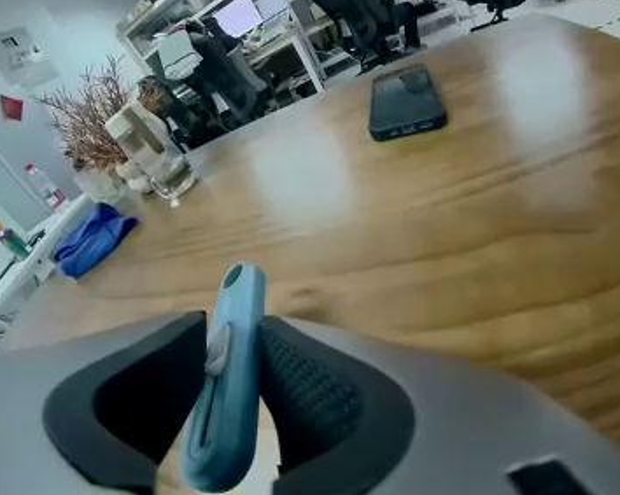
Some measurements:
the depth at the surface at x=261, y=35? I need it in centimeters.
182.3 centimeters
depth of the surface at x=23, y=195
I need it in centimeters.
87.2 centimeters
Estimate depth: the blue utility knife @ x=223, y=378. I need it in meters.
0.105 meters
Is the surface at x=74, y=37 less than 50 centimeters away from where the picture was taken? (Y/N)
N
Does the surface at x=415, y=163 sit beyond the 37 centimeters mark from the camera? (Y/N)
N
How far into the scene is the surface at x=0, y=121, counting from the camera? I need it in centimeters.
66.8 centimeters
